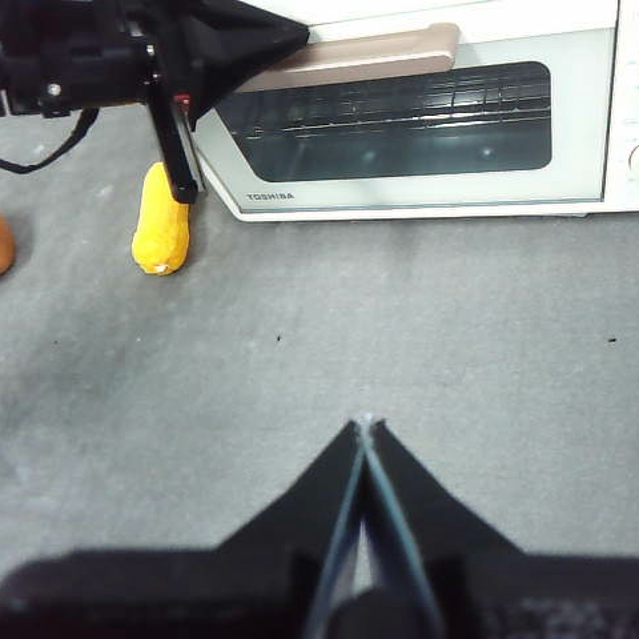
the 3d offset from hand to the cream-white boxy toaster oven in hand frame -> Right 15.6 centimeters, then up 4.2 centimeters, then forward 27.0 centimeters.
